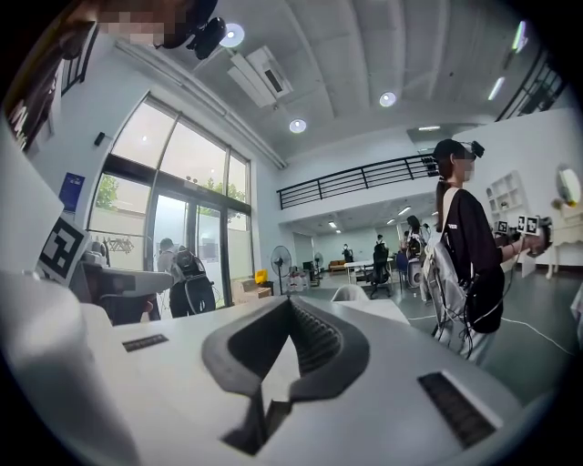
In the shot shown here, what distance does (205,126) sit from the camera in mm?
2686

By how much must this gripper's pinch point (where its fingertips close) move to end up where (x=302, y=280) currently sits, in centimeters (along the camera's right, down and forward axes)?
(34.5, 157.5, 409.5)

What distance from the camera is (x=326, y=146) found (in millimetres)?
4595

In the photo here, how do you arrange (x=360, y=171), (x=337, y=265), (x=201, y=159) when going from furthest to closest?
(x=337, y=265)
(x=360, y=171)
(x=201, y=159)

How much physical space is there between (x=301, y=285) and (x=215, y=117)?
539.7 centimetres

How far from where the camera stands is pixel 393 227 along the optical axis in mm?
6571

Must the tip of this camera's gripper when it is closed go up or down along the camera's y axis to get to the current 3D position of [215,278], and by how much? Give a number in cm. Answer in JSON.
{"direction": "down", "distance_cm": 98.7}

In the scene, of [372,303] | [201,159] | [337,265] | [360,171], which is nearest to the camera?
[372,303]

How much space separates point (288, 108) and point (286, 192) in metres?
3.035

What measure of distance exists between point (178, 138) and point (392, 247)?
947.3 cm

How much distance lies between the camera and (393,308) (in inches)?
26.07

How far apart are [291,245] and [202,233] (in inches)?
141.53

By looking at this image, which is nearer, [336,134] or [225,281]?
[225,281]

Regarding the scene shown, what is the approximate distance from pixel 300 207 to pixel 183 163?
11.550 feet

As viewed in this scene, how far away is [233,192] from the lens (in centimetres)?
372.1

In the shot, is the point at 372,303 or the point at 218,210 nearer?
the point at 372,303

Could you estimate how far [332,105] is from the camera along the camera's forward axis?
3.713 meters

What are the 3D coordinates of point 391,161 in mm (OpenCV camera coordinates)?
(3099, -2142, 3483)

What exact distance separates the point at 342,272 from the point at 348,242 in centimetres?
162.9

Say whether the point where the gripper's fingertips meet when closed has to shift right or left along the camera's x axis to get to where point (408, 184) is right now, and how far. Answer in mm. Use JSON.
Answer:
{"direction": "right", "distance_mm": 3330}

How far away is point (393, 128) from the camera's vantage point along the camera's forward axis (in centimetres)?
351.2

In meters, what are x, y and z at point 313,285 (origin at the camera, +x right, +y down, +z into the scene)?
(0.872, 2.254, 5.283)

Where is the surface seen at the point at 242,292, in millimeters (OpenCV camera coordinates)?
(-1033, 1315, 2623)

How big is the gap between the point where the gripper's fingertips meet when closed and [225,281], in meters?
3.277

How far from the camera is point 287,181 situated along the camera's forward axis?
5152 millimetres

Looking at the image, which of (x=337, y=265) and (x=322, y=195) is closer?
(x=322, y=195)

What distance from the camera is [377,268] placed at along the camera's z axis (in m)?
2.576
